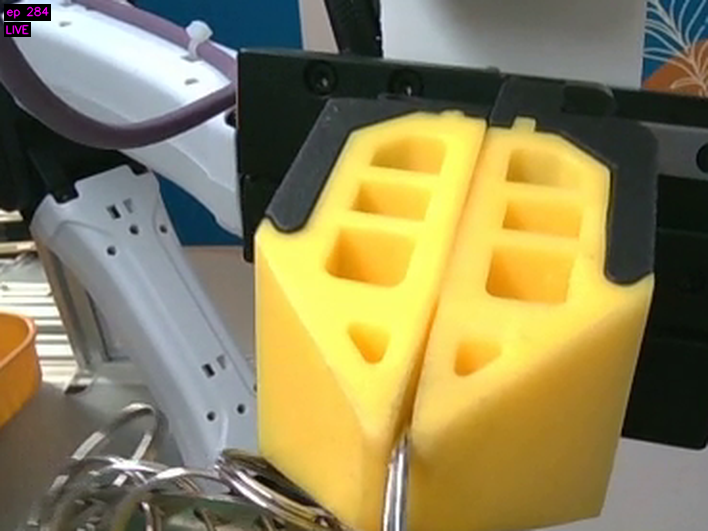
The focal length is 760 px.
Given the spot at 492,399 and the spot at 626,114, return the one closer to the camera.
The spot at 492,399.
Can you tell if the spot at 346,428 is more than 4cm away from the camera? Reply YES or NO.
YES.
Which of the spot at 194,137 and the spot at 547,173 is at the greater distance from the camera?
The spot at 194,137.
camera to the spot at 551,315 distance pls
Around 8.2cm.
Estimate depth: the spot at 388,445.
Around 7.2cm.
